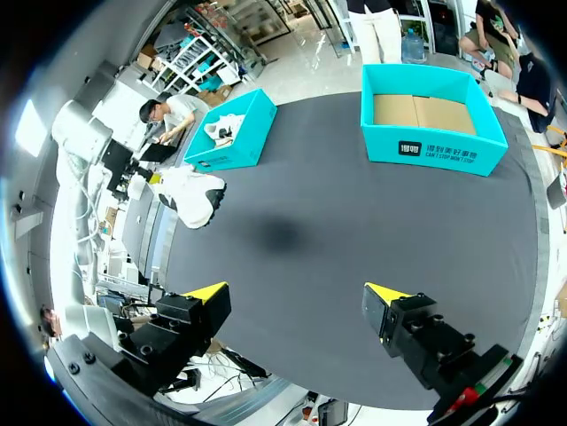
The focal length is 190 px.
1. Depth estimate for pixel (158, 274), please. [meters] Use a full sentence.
The depth of pixel (158, 274) is 0.846 meters.
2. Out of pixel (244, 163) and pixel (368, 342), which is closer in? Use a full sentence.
Comparing how far pixel (244, 163) and pixel (368, 342) are from the camera, the nearer is pixel (368, 342).
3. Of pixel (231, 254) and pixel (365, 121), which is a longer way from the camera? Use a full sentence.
Depth comparison of pixel (231, 254) and pixel (365, 121): the farther is pixel (231, 254).
